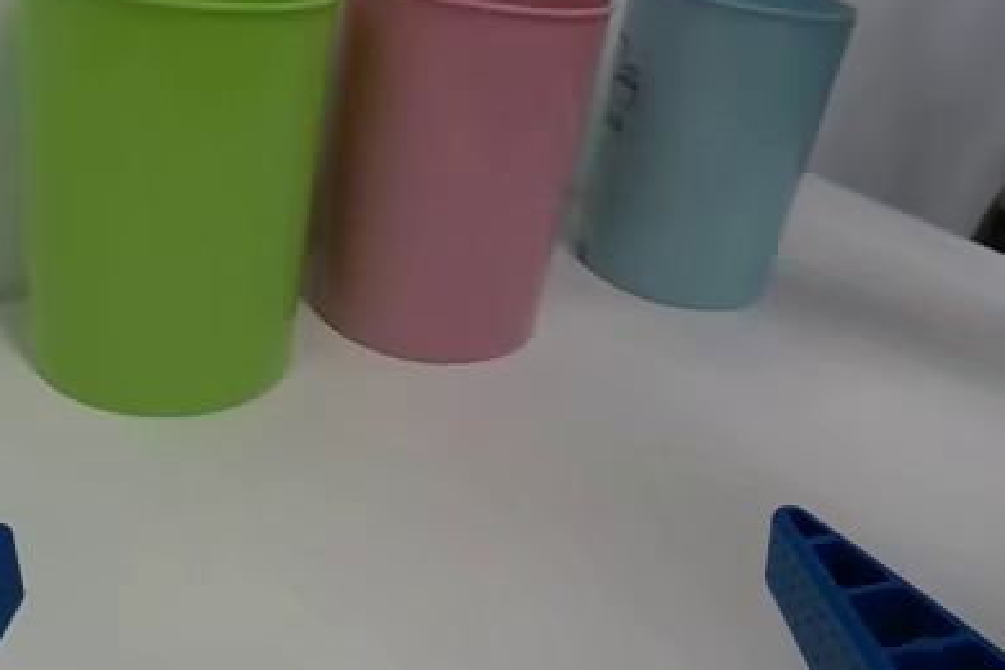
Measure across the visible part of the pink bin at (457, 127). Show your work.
True size ≈ 13.9 cm
Edges: (331, 144), (569, 174)
Size in pixels = √((569 − 331)² + (174 − 144)²) = 240 px
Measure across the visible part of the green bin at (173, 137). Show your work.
True size ≈ 13.5 cm
Edges: (29, 175), (313, 175)
Size in pixels = 313 − 29 = 284 px
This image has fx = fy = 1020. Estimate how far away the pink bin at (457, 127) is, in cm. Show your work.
Distance = focal length × true size / size in pixels = 1020 × 13.9 / 240 = 59.1 cm
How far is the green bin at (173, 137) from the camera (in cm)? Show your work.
Distance = focal length × true size / size in pixels = 1020 × 13.5 / 284 = 48.5 cm
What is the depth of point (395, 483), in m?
0.497
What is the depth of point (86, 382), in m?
0.512
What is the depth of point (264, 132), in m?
0.467
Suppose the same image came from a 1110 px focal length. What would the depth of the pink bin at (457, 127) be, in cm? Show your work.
Distance = focal length × true size / size in pixels = 1110 × 13.9 / 240 = 64.3 cm
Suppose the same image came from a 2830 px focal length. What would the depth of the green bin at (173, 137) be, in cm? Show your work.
Distance = focal length × true size / size in pixels = 2830 × 13.5 / 284 = 134.5 cm
